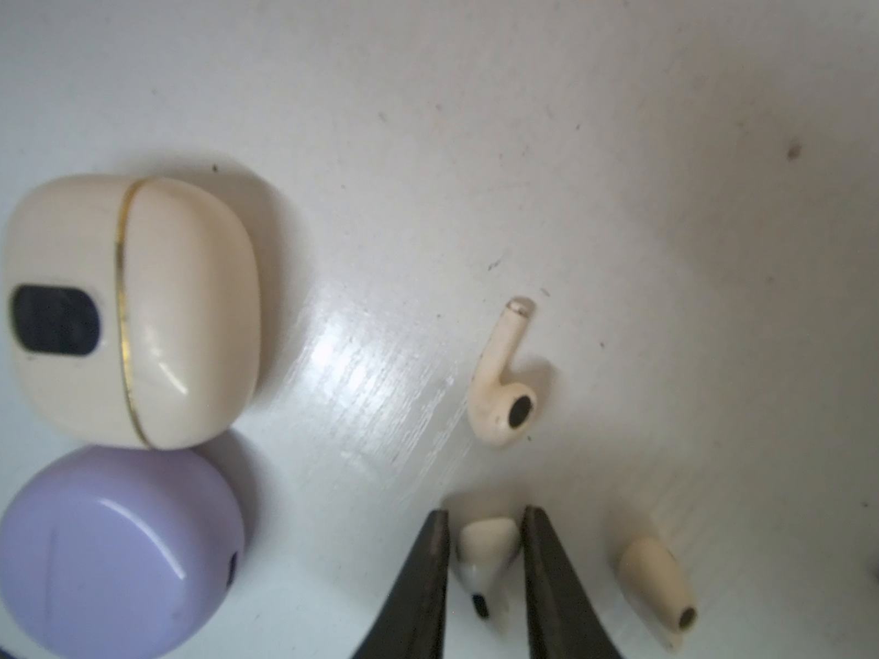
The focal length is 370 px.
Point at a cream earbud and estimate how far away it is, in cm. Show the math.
Location: (654, 584)
Opposite edges: (634, 609), (684, 576)
Size in the image = √((684 - 634)² + (609 - 576)²) = 60 px
Physical size ≈ 1.5 cm
Depth = focal length · physical size / size in the image = 370 · 1.5 / 60 = 9.2 cm
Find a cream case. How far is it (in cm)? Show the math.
Location: (134, 291)
Opposite edges: (130, 447), (134, 178)
Size in the image = √((134 - 130)² + (447 - 178)²) = 269 px
Physical size ≈ 5.0 cm
Depth = focal length · physical size / size in the image = 370 · 5.0 / 269 = 6.9 cm
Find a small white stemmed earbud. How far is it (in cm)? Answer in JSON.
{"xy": [500, 410], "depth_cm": 7.7}
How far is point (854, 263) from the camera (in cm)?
8.8
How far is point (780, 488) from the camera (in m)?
0.095
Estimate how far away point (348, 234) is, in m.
0.086
